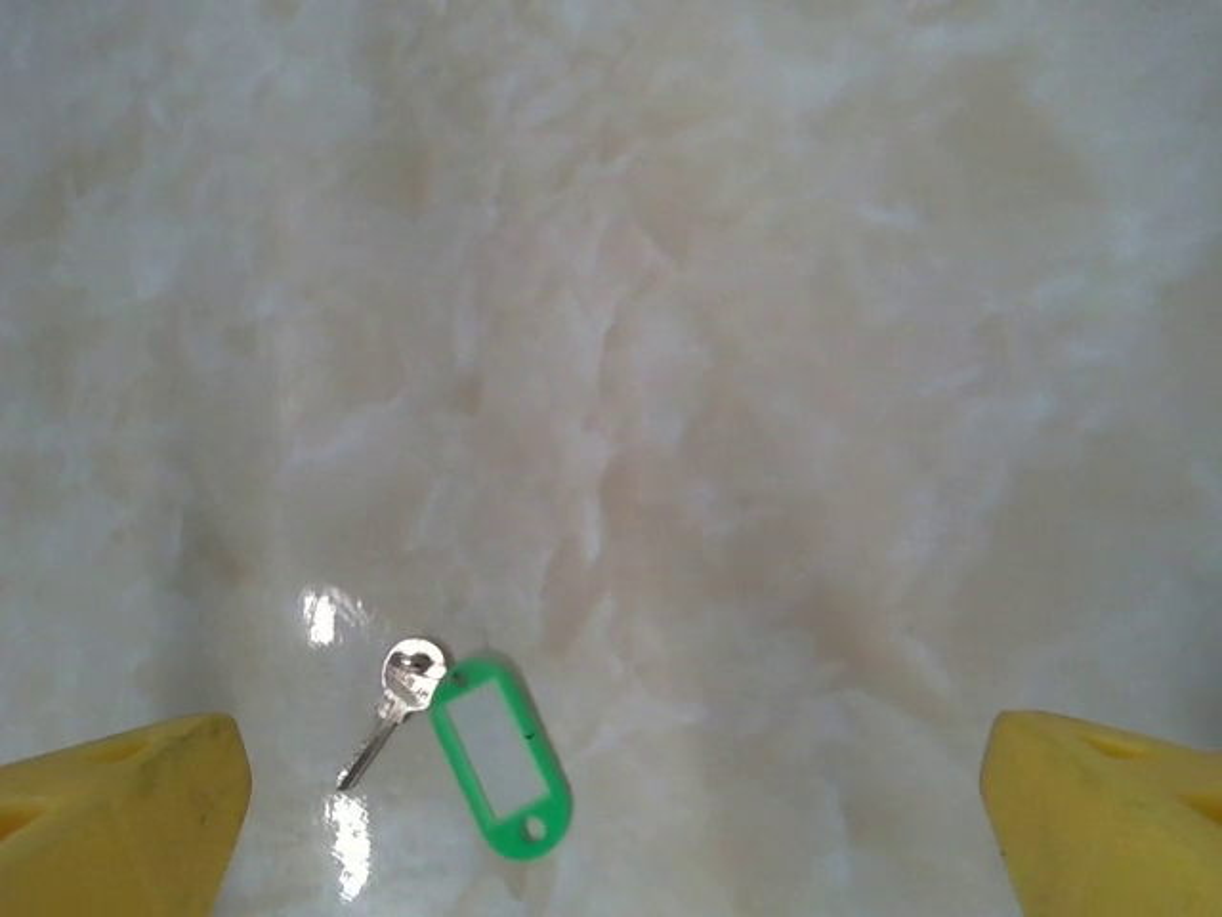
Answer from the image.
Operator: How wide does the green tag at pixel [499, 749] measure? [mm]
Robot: I'd put it at 24 mm.
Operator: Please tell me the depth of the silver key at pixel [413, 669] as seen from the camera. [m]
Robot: The depth is 0.193 m.
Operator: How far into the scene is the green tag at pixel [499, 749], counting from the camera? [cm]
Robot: 18.4 cm or so.
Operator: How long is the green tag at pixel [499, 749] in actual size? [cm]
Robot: Roughly 4.9 cm at its longest.
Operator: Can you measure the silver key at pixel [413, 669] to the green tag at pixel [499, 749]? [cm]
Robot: Roughly 3.1 cm in a straight line.
